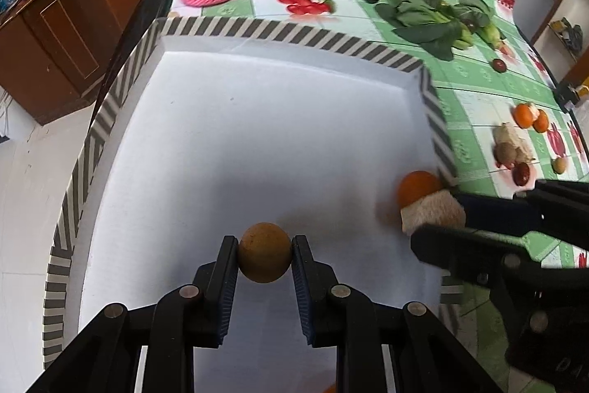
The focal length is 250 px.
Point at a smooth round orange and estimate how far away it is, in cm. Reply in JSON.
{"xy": [416, 184], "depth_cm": 13.3}
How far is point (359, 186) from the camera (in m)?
0.157
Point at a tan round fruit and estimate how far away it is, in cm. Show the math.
Position in the image: (266, 250)
Edge pixels: (264, 222), (264, 282)
Span in pixels = 282 - 222 = 60 px
Real span ≈ 2.8 cm
Distance = focal length * real span / span in pixels = 250 * 2.8 / 60 = 11.7 cm
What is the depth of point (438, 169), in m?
0.145
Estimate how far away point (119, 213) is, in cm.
14.1
